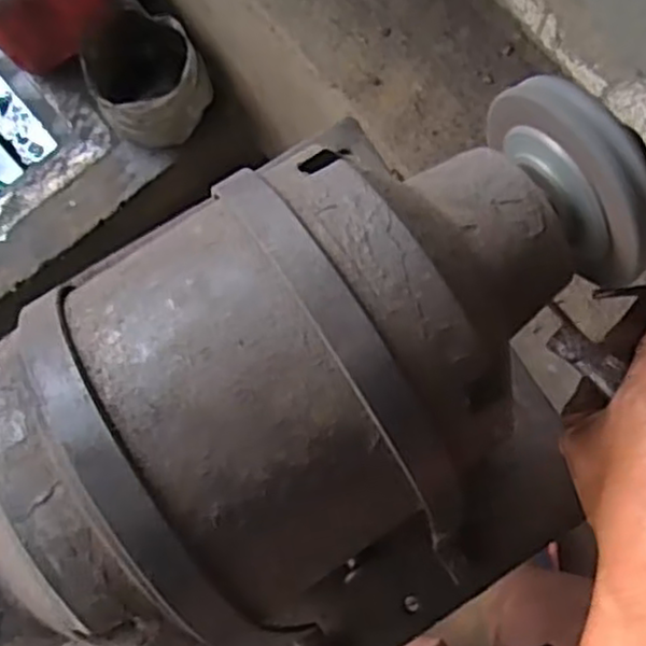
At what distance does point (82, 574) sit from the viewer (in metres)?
0.260

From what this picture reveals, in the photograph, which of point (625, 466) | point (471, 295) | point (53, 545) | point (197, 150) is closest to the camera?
point (53, 545)

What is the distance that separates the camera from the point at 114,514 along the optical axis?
10.08 inches

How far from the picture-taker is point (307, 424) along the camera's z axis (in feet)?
0.873

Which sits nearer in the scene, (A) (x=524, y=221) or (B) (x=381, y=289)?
(B) (x=381, y=289)

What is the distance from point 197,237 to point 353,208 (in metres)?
0.064

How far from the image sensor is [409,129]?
787mm

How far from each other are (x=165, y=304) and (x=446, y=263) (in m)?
0.104

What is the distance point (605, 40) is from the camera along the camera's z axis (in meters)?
0.682

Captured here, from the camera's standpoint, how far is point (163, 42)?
1.207 meters

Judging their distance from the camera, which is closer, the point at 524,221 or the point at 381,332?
the point at 381,332

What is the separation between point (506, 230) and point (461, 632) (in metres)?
0.989

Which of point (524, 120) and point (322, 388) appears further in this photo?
point (524, 120)

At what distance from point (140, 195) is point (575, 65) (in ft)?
2.346

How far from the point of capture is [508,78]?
0.776 metres

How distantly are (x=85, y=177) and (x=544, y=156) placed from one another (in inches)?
39.38

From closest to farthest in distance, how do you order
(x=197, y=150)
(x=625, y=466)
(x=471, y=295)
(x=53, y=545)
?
(x=53, y=545), (x=471, y=295), (x=625, y=466), (x=197, y=150)

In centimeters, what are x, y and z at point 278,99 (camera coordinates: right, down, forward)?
(-5.7, -28.9, 99.3)

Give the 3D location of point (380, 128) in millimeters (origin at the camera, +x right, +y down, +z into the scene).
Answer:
(59, -200, 788)

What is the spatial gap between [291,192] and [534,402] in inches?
10.59

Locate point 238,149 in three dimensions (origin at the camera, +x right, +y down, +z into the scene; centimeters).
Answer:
(-13.3, -27.5, 121.5)

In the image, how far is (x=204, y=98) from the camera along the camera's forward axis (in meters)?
1.167

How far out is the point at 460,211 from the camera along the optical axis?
314 mm
